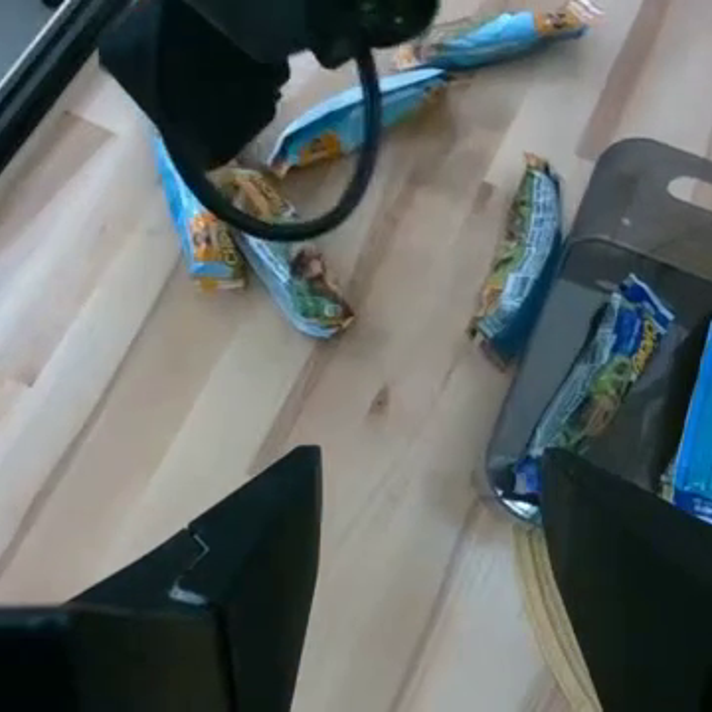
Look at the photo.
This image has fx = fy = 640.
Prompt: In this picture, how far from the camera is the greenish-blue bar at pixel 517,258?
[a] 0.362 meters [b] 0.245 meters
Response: [a] 0.362 meters

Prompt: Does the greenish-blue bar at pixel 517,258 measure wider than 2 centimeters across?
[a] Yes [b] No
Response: [a] Yes

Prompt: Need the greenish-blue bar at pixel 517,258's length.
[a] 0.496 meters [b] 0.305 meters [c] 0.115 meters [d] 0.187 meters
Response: [c] 0.115 meters

